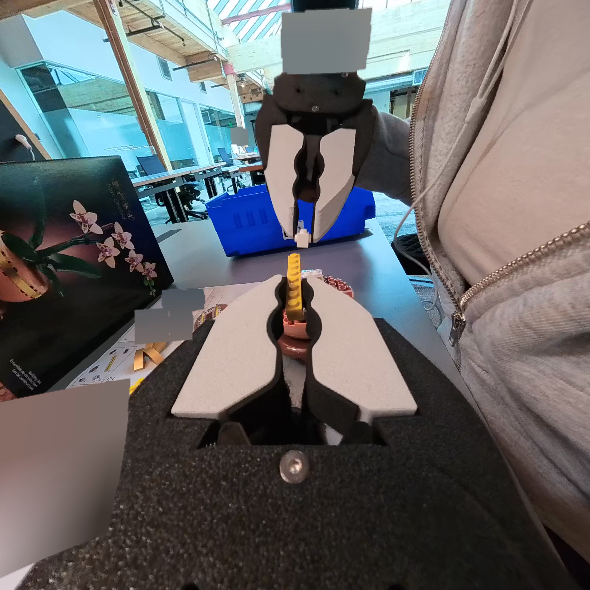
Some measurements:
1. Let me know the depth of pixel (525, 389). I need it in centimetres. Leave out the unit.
11.7
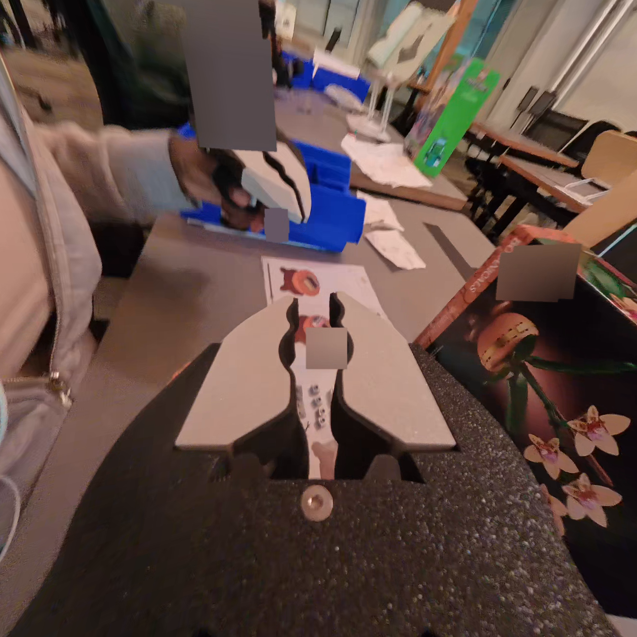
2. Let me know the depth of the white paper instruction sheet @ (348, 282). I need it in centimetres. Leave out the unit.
43.1
